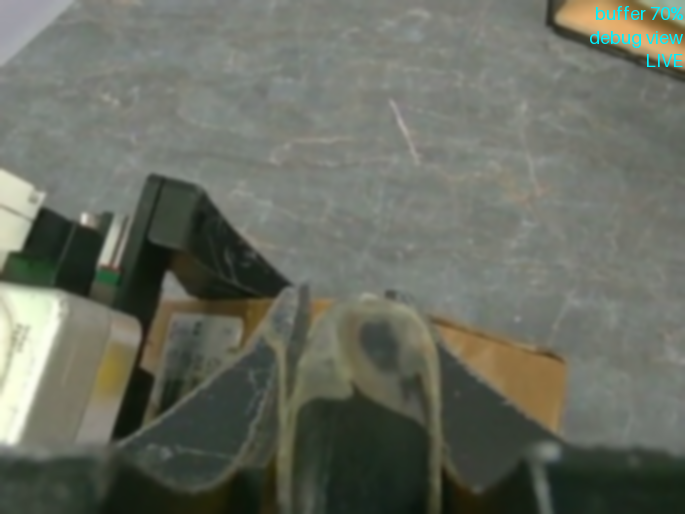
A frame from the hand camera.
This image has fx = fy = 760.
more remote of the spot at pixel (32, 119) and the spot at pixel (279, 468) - the spot at pixel (32, 119)
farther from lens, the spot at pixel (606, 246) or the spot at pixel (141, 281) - the spot at pixel (606, 246)
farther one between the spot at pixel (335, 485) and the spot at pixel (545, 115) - the spot at pixel (545, 115)
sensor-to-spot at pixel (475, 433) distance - 8.3 centimeters
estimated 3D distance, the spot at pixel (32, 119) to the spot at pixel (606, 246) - 47.5 centimeters
